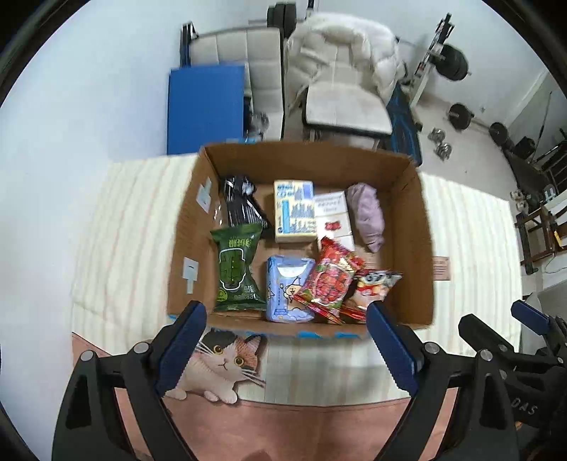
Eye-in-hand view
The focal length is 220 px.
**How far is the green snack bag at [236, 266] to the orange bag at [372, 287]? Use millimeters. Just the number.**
193

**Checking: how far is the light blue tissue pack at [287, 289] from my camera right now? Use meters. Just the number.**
0.304

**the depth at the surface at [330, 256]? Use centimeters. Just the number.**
30.6

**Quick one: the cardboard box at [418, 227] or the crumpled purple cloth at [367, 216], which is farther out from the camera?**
crumpled purple cloth

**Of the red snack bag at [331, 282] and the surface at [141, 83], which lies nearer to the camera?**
red snack bag at [331, 282]

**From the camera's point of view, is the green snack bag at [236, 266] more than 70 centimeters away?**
No.

